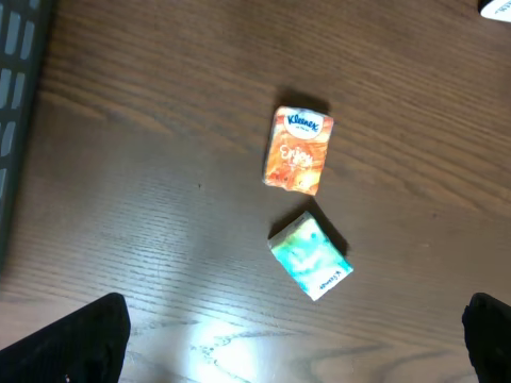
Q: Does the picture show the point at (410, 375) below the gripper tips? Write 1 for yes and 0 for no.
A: 1.
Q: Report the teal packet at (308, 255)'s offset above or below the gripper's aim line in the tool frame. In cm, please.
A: It's 12.9 cm down.
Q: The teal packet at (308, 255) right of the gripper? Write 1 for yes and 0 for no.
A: 1
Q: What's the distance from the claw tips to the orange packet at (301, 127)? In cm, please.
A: My estimate: 23.4 cm.
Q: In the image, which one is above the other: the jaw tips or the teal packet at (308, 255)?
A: The teal packet at (308, 255) appears above the jaw tips in the image.
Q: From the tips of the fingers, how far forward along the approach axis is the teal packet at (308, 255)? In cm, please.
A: 20.1 cm in the pointing direction.
